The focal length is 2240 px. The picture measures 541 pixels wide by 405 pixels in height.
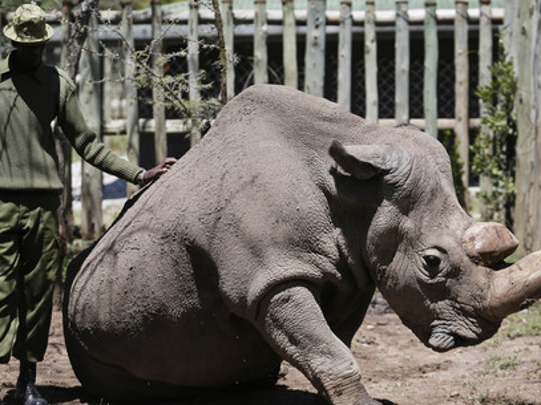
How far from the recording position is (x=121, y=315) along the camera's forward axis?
12.7m

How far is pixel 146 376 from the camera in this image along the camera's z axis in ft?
42.8

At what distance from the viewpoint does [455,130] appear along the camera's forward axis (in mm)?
25251

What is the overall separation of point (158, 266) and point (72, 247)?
1130 cm

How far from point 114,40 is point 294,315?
19060 millimetres

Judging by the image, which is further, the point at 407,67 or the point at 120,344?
the point at 407,67

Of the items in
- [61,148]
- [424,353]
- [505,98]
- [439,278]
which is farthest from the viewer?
[505,98]

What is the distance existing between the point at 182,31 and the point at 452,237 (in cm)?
1759

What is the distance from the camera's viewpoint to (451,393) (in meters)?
14.2

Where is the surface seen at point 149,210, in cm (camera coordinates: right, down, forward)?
(-69, 5, 1269)

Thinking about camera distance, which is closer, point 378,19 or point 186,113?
point 186,113

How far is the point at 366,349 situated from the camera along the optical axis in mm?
17057

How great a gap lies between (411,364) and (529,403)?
272cm

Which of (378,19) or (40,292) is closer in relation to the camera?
(40,292)

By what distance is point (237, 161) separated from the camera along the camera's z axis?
39.9 feet

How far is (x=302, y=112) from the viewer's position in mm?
12390

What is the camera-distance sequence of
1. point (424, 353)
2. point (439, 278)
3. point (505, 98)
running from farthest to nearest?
point (505, 98)
point (424, 353)
point (439, 278)

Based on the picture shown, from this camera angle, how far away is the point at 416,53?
33.6 metres

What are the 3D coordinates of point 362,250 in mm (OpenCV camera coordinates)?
(490, 256, 11965)

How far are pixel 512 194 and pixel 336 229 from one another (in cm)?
1217

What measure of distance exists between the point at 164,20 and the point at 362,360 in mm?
9455

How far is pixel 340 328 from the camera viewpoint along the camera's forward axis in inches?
506

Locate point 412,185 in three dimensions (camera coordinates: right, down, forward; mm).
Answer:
(744, -90, 11698)
